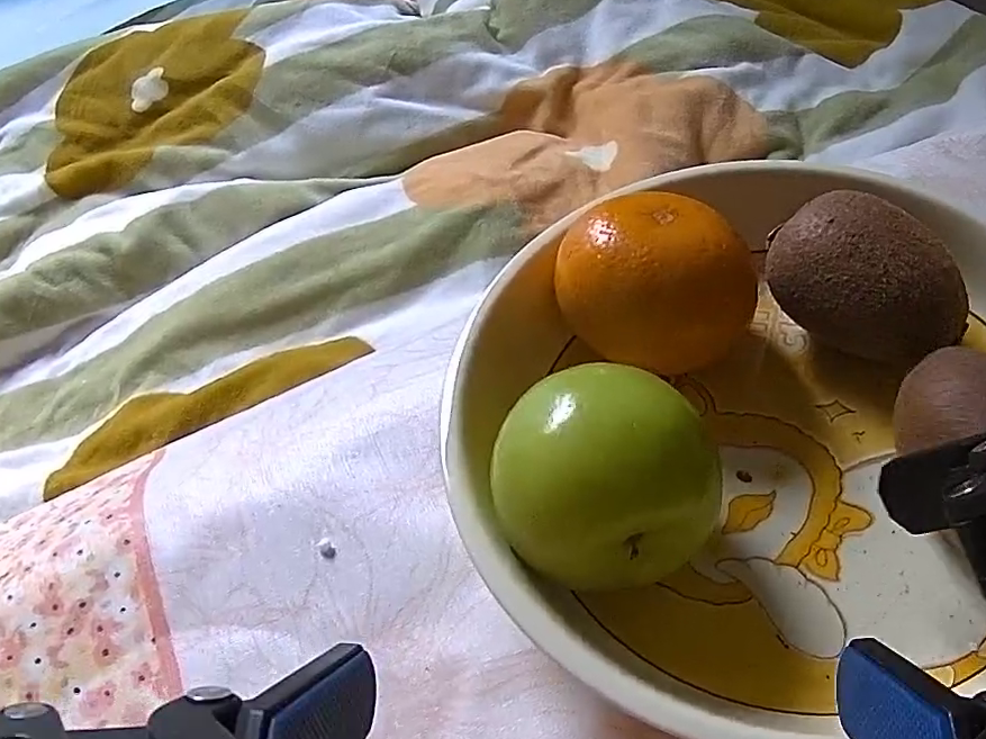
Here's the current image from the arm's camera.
Q: What's the actual width across the green apple @ (x=603, y=478)?
A: Just about 0.053 meters.
Q: For this photo, is the kiwi @ (x=852, y=264) or the green apple @ (x=603, y=478) closer to the camera?
A: The green apple is closer.
Q: Q: distance between the kiwi @ (x=852, y=264) and the bowl @ (x=721, y=650)?
A: Approximately 0.113 meters.
